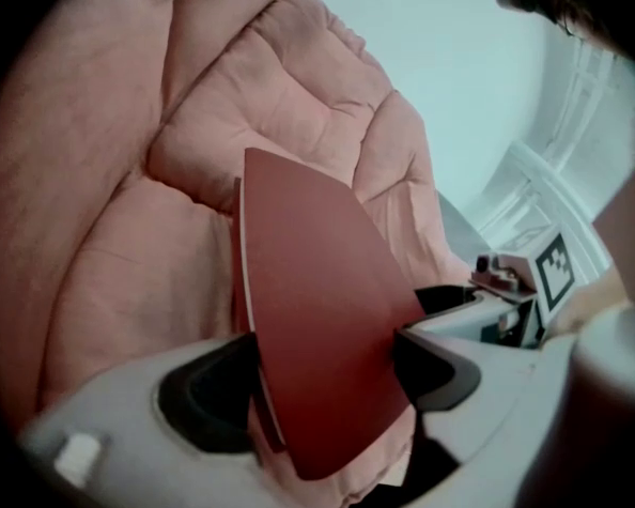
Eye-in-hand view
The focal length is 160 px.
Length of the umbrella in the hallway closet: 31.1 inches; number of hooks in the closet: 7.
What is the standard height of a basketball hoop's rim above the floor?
10 feet (about 3.05 metres).
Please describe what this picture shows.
A gripper with black-tipped jaws holds a thin dark red object resembling a book in front of a puffy pink cushioned surface.
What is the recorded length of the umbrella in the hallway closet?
31.1 inches.
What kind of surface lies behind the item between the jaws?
A padded pink cushion or quilted fabric.
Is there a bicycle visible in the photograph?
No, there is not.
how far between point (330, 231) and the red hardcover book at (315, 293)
2.2 inches.
